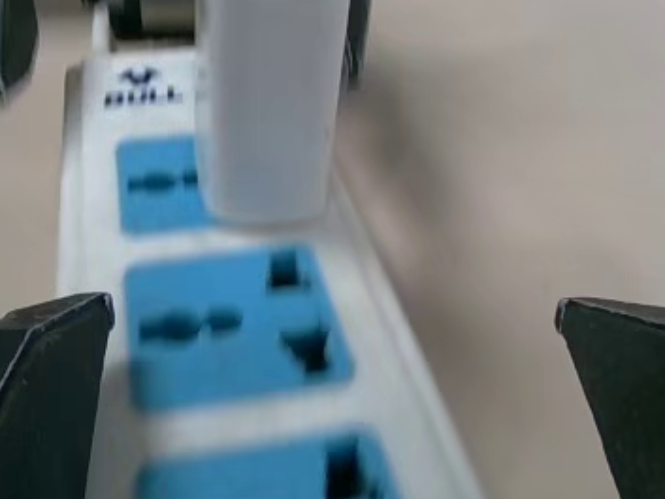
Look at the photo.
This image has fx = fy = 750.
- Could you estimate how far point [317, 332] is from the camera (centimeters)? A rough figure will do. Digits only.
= 12
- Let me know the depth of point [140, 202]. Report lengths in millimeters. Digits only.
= 141
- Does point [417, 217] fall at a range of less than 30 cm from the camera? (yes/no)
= yes
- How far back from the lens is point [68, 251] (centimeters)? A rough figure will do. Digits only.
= 13
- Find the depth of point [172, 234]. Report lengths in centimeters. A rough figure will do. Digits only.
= 13
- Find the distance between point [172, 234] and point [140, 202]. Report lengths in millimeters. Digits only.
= 12
